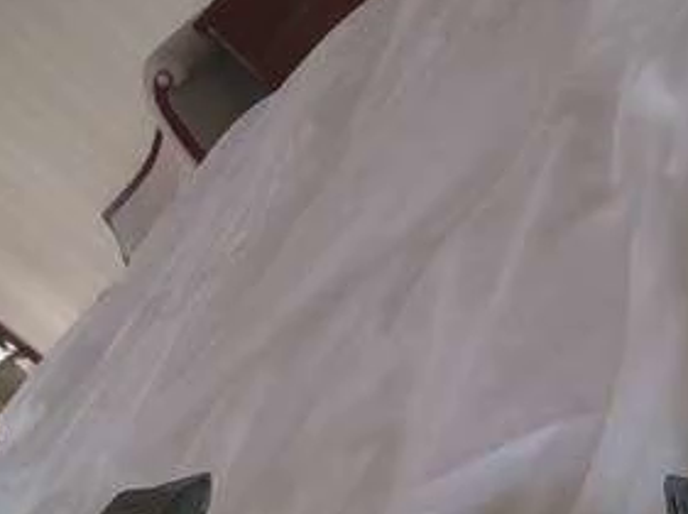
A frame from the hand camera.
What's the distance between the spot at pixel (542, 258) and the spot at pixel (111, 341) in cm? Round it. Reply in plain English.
Somewhere around 82 cm.
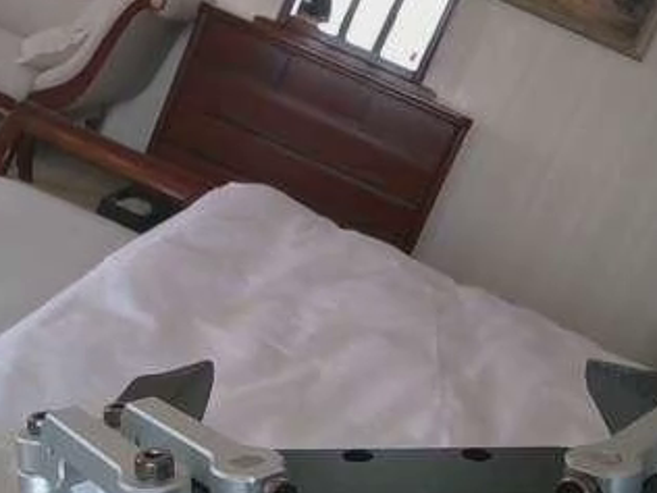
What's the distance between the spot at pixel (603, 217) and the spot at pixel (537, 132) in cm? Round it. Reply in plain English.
Somewhere around 50 cm.
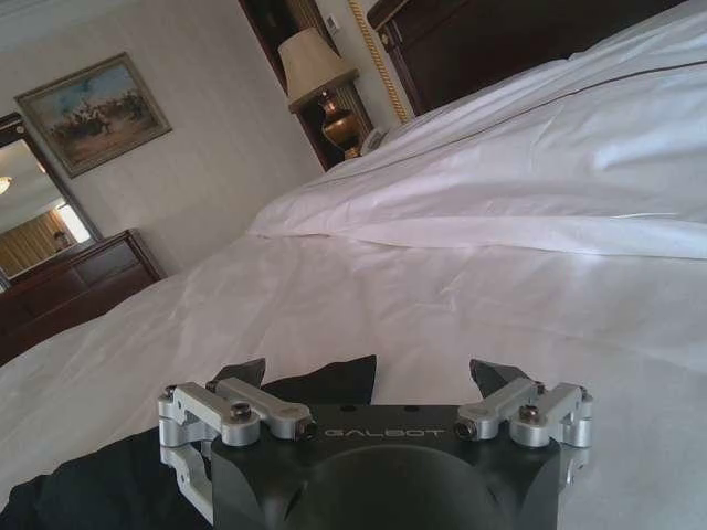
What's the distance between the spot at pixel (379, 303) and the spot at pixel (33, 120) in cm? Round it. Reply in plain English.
Somewhere around 356 cm.
